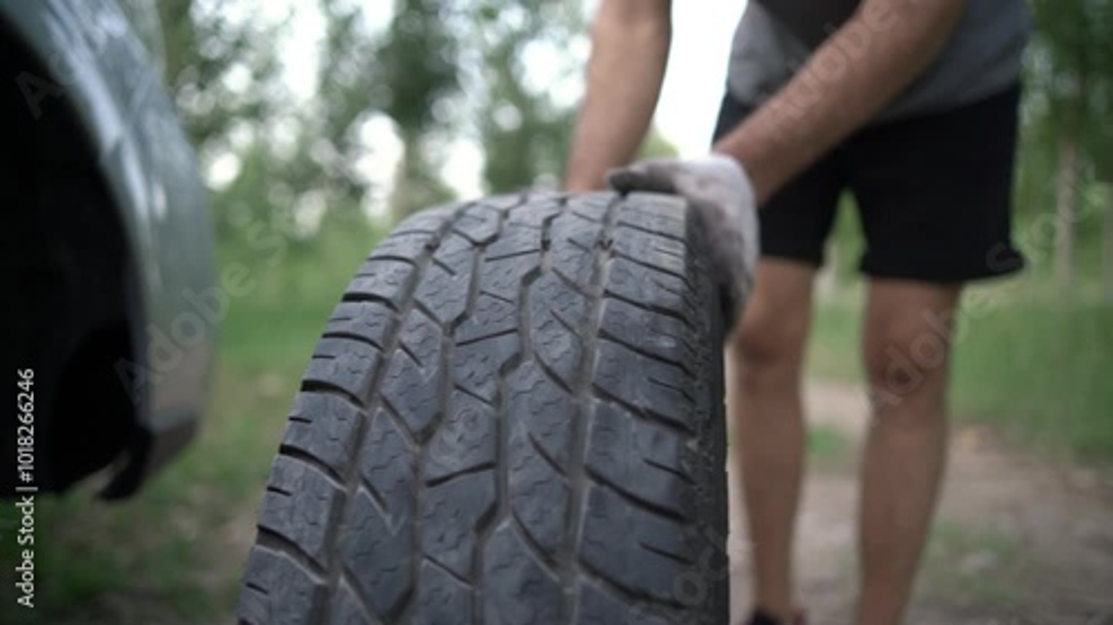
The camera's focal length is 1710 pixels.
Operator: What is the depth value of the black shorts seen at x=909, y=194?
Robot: 276.0 cm
